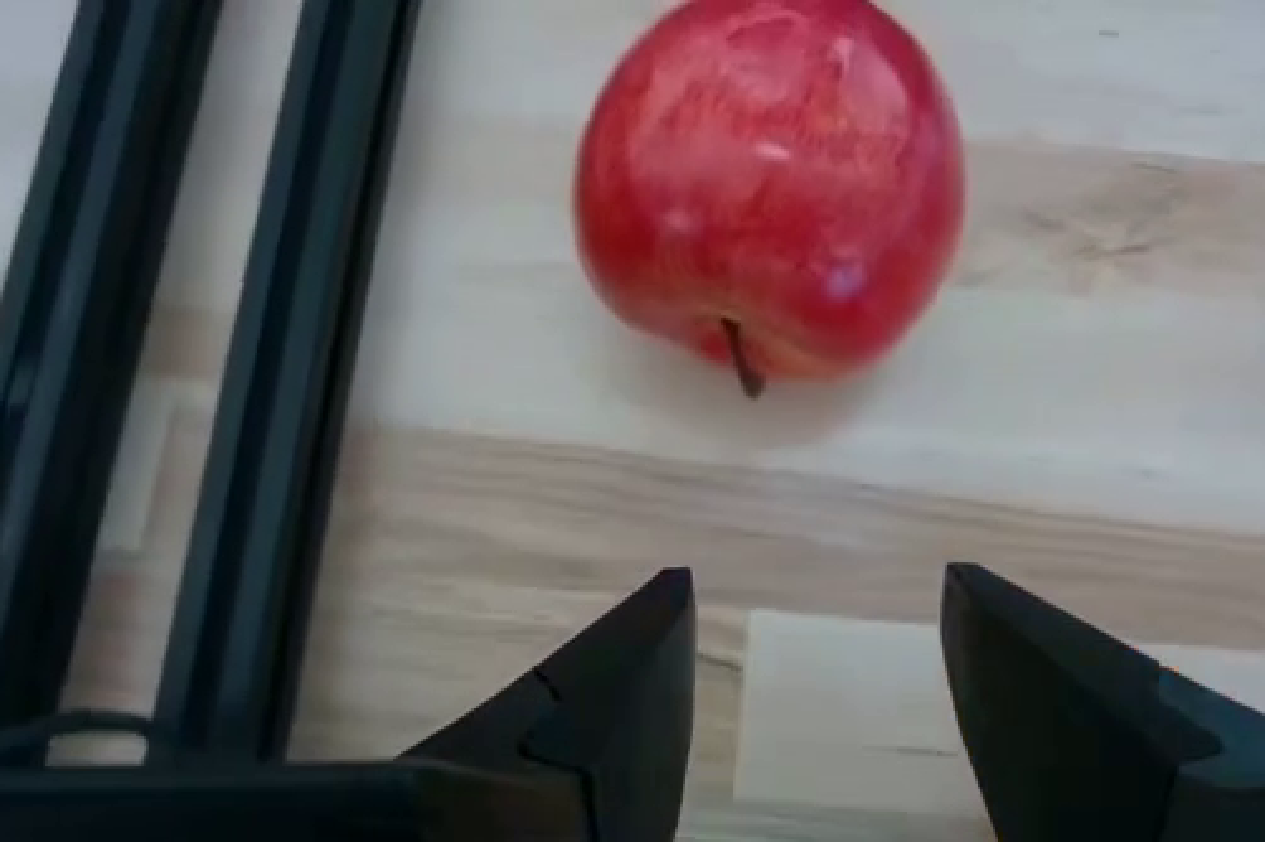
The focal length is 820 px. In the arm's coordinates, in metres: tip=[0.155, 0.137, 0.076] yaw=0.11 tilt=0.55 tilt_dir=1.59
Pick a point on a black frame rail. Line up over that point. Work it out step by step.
Black frame rail: pixel (21, 515)
Going straight down, the gripper lands at: (766, 614)
Error right in the picture ≈ -0.171 m
Error up in the picture ≈ 0.023 m
Picture right, in the arm's axes = (cos(yaw), sin(yaw)) = (cos(0.11), sin(0.11)) = (0.994, 0.110)
Picture up, in the arm's axes = (-sin(yaw), cos(yaw)) = (-0.110, 0.994)
Move = error right · picture right + error up · picture up = -0.171 · (0.994, 0.110) + 0.023 · (-0.110, 0.994) = (-0.173, 0.004) m
New position = tip + move = (0.155, 0.137) + (-0.173, 0.004) = (-0.018, 0.141) m
Distance to move = √((-0.173)² + 0.004²) = 0.173 m
Already lined up (within 0.02 m)? 0.173 ≥ 0.02, so no
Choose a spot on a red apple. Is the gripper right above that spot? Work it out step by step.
Red apple: pixel (772, 175)
Going straight down, the gripper lands at: (766, 614)
Error right in the picture ≈ -0.003 m
Error up in the picture ≈ 0.076 m
Picture right, in the arm's axes = (cos(yaw), sin(yaw)) = (cos(0.11), sin(0.11)) = (0.994, 0.110)
Picture up, in the arm's axes = (-sin(yaw), cos(yaw)) = (-0.110, 0.994)
Move = error right · picture right + error up · picture up = -0.003 · (0.994, 0.110) + 0.076 · (-0.110, 0.994) = (-0.011, 0.075) m
New position = tip + move = (0.155, 0.137) + (-0.011, 0.075) = (0.144, 0.212) m
Distance to move = √((-0.011)² + 0.075²) = 0.076 m
Lined up (within 0.02 m)? 0.076 ≥ 0.02, so no
